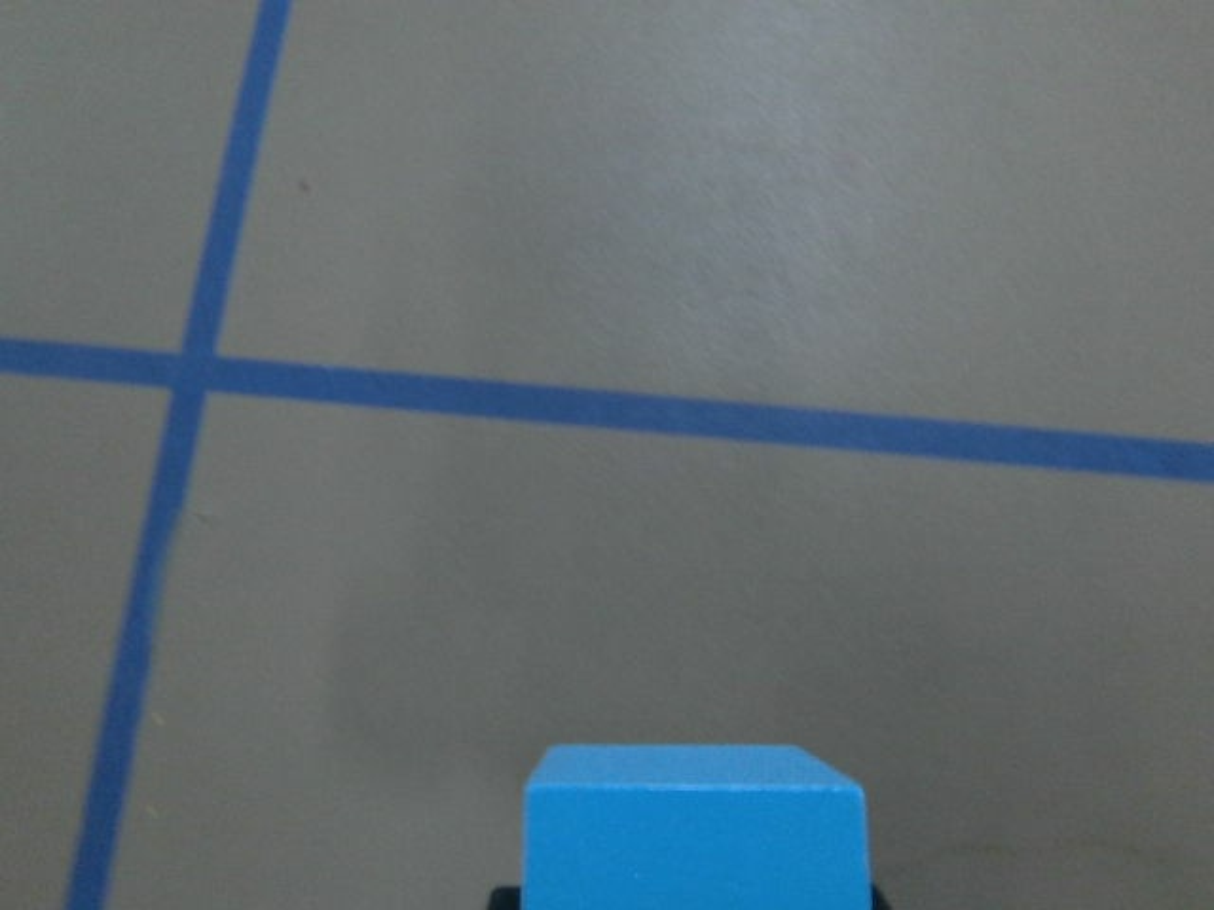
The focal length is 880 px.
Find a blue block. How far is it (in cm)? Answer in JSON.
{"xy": [634, 825], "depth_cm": 12.4}
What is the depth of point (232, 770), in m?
0.23
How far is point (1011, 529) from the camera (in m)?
0.23
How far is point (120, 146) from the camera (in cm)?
26.7
